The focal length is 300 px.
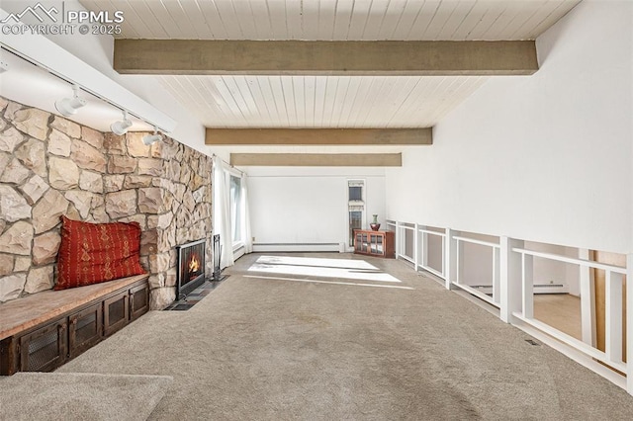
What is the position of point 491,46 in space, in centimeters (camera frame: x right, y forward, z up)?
(140, 245, 132)

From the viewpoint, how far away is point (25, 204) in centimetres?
241

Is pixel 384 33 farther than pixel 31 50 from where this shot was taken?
Yes

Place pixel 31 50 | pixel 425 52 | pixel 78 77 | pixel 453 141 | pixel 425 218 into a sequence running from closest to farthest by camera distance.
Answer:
pixel 31 50 → pixel 78 77 → pixel 425 52 → pixel 453 141 → pixel 425 218

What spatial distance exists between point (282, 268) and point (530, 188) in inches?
180

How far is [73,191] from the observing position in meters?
2.91

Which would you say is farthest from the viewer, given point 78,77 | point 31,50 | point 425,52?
point 425,52

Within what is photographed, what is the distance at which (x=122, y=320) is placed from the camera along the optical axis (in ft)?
9.59

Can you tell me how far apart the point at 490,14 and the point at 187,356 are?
335 cm

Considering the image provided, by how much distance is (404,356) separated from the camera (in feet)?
7.74

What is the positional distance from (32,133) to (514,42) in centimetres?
395

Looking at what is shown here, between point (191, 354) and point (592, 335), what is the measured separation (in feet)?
11.8

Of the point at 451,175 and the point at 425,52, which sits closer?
the point at 425,52

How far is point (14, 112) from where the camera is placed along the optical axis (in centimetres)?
229

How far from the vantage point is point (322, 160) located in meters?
6.73

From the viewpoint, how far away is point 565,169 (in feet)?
7.29

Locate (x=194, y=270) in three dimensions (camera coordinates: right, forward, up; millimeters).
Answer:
(-1778, 4438, -871)

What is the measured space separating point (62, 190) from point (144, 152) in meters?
0.85

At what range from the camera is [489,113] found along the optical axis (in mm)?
3188

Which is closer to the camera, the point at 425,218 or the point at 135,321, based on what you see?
the point at 135,321

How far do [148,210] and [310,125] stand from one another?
2.50 meters

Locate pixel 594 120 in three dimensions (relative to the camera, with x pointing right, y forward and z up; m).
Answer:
(1.79, 1.96, 0.58)

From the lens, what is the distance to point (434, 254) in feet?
22.4
